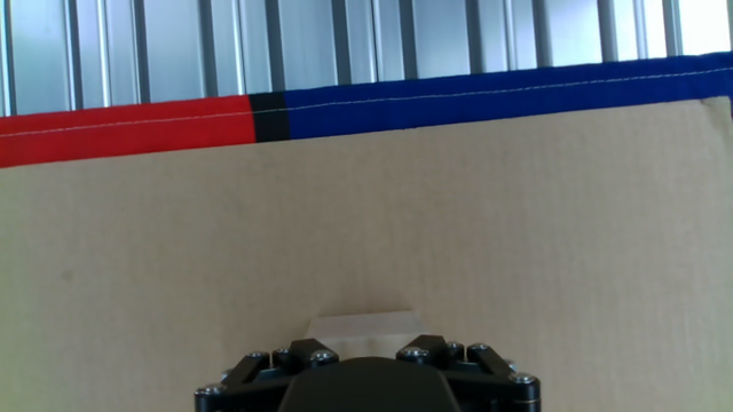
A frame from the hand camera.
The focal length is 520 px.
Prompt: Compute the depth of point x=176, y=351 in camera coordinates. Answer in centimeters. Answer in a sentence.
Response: I'd say 29.8 centimetres.

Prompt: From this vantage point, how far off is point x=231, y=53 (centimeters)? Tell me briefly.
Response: Roughly 30.8 centimetres.

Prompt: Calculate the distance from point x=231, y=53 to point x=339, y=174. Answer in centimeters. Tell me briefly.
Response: 9.7 centimetres or so.

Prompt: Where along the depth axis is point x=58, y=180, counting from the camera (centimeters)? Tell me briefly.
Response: Depth: 30.0 centimetres.

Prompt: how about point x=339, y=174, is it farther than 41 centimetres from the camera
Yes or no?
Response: No

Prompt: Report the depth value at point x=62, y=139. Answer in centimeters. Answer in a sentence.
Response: That's 30.3 centimetres.

